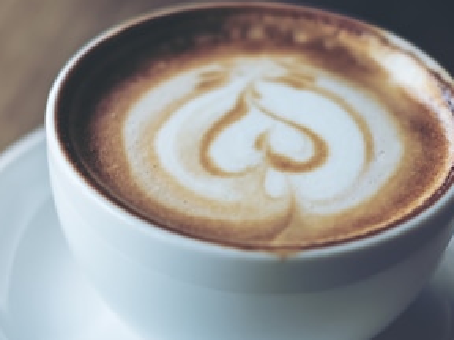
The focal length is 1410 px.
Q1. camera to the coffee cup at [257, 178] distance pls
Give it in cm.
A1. 35.9 centimetres

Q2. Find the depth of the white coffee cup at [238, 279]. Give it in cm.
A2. 33.0 centimetres

